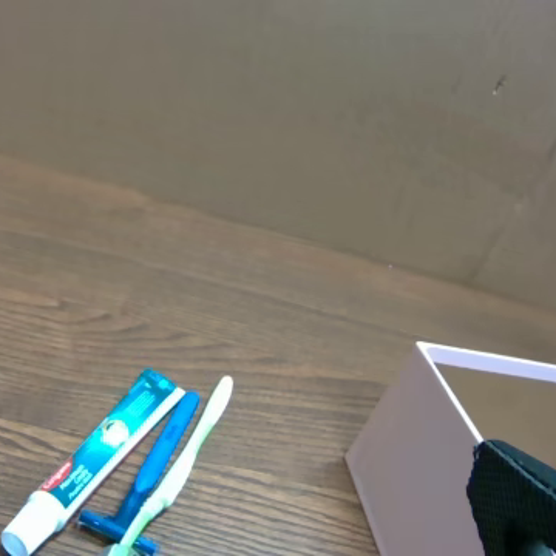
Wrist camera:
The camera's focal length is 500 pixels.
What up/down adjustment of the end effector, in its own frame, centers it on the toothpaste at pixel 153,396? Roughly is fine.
It's 13 cm down in the gripper's frame.
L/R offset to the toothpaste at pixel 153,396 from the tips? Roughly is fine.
About 5 cm to the left.
